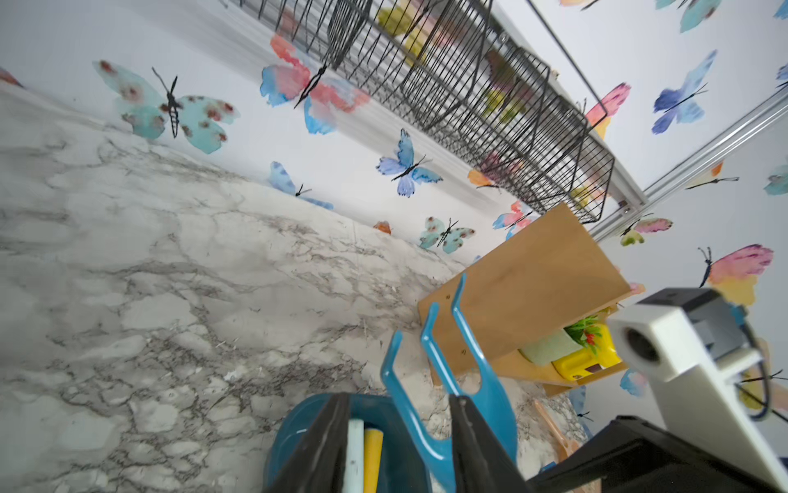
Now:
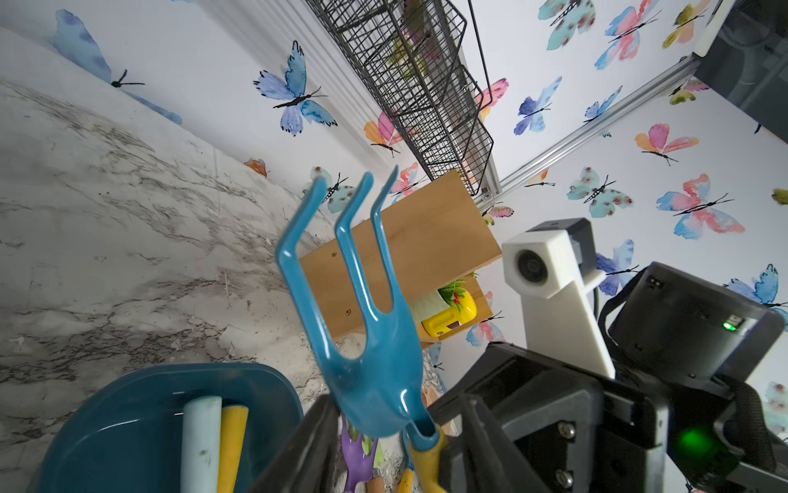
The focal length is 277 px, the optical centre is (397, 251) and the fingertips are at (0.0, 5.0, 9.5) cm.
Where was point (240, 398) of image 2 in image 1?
[377, 423]
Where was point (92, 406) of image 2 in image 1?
[293, 415]
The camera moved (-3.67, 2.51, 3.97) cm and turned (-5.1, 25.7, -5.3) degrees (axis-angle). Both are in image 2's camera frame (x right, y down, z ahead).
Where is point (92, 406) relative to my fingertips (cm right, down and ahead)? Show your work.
In image 1: (293, 415)
Lens distortion: small
Without the rotation = (293, 415) rotated by (5.1, -25.7, 5.3) degrees = (99, 414)
Shift in y = 414 − 406 = 8 px, too small to triangulate
Depth ≈ 15.7 cm
Right of the camera ≈ -17.4 cm
Down from the camera ≈ 8.2 cm
Offset = (right, down, depth) − fingertips = (-17.4, 8.2, 15.7) − (0.0, 5.0, 9.5) = (-17.4, 3.2, 6.2) cm
Between the fingers? no
